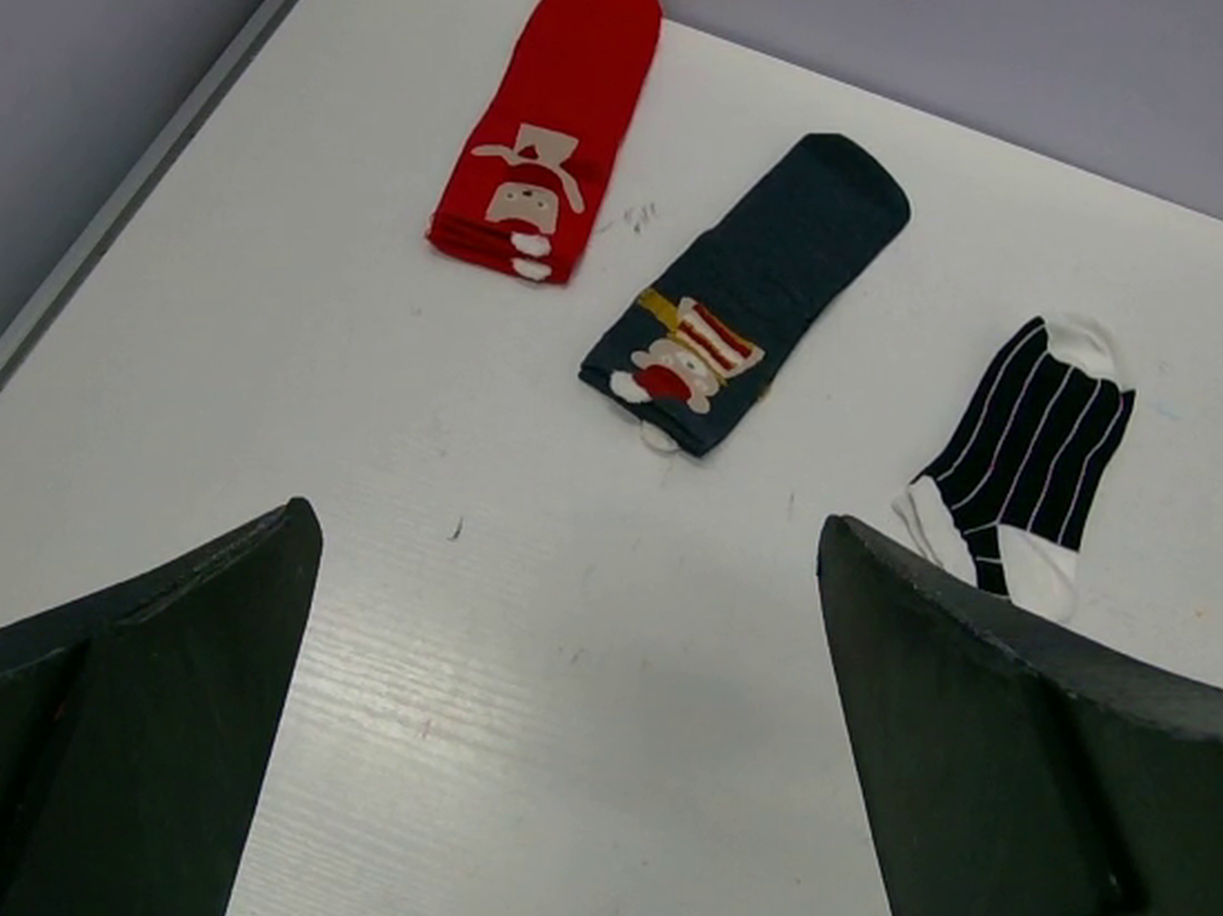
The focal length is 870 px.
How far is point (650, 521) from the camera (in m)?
0.421
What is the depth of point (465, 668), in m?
0.377
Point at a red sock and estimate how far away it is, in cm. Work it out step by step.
Pixel: (519, 210)
Endpoints: (496, 97), (617, 149)
Size in pixels = √((617 - 496)² + (149 - 97)²) = 132 px
Physical size ≈ 7.8 cm
Depth = focal length × physical size / size in pixels = 870 × 7.8 / 132 = 51.4 cm
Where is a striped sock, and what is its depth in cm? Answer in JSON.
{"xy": [997, 512], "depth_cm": 44.4}
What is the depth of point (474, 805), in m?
0.354
